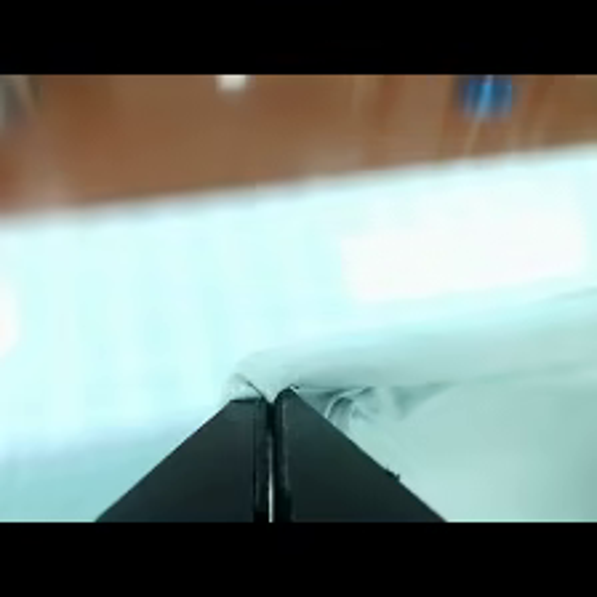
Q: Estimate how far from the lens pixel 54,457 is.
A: Pixel 54,457 sits about 0.664 meters away.
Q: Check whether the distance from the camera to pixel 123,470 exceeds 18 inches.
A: Yep.
